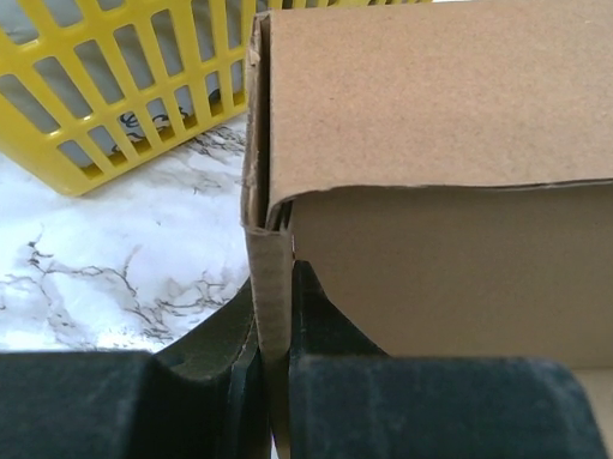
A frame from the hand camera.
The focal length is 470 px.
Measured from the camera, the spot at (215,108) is 257 mm away.
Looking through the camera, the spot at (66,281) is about 242 mm away.
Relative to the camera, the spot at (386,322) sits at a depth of 182 mm.
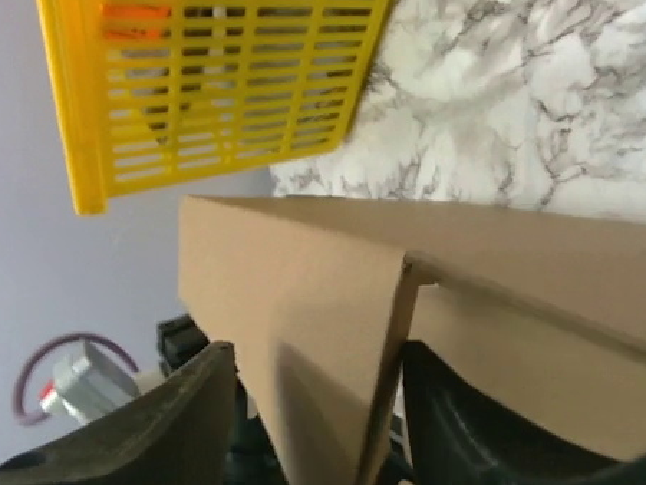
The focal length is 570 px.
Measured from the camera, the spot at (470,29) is 355 mm away.
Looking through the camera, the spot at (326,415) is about 125 mm away.
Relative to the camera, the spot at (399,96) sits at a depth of 443 mm.
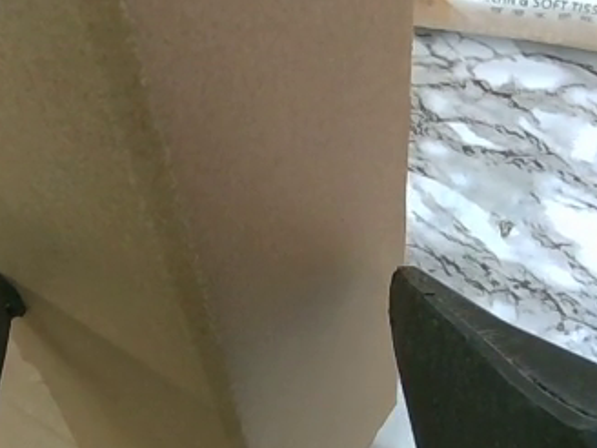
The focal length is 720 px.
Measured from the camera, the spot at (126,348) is 136 mm away.
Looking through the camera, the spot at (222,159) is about 96 mm away.
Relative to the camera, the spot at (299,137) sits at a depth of 111 mm.
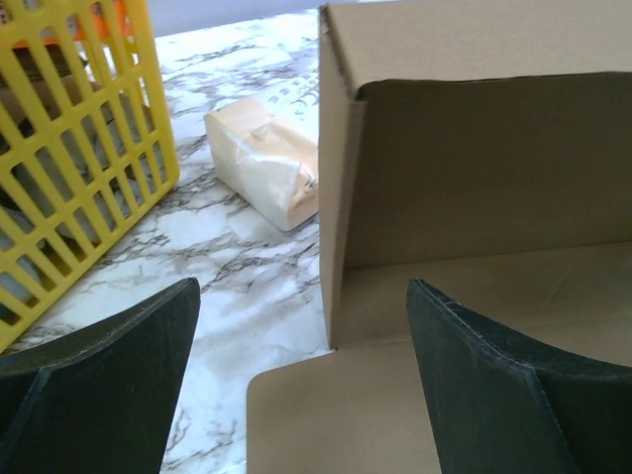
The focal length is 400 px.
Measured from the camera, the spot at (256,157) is 285 mm away.
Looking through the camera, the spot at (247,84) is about 448 mm away.
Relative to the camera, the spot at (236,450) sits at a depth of 218 mm.
